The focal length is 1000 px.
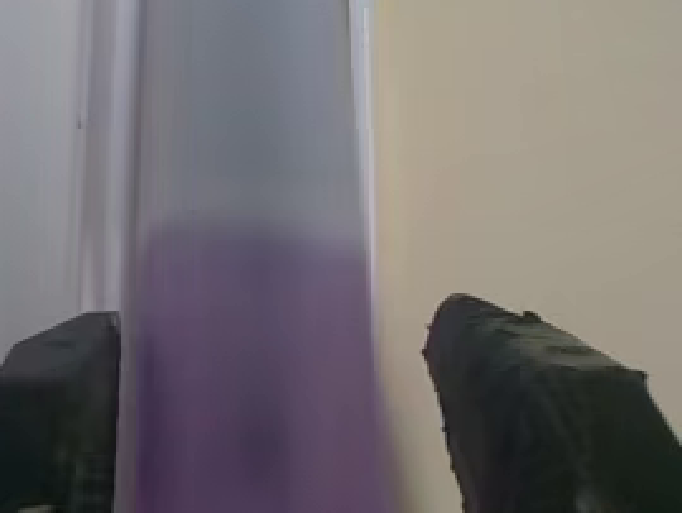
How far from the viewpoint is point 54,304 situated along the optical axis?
142 millimetres

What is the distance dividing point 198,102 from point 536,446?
0.08 m

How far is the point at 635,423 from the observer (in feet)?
0.25

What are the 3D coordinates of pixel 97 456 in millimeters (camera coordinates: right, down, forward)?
(-21, 17, 83)

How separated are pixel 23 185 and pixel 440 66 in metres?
0.07

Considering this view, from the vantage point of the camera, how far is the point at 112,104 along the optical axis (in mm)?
150

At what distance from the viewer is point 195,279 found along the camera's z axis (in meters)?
0.13

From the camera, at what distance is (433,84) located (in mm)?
155

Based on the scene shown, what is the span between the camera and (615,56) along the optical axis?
0.522ft

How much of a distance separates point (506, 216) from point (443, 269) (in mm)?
13

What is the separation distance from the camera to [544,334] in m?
0.10

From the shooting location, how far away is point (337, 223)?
5.48 inches

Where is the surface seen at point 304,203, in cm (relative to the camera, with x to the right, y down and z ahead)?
(-0.5, -0.7, 13.6)

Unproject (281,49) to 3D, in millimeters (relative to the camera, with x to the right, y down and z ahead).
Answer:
(-9, -30, 145)

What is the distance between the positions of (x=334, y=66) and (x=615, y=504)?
0.10 m

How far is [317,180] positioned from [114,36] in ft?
0.14

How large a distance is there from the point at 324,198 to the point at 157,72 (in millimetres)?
33

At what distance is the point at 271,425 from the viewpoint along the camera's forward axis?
4.71 inches
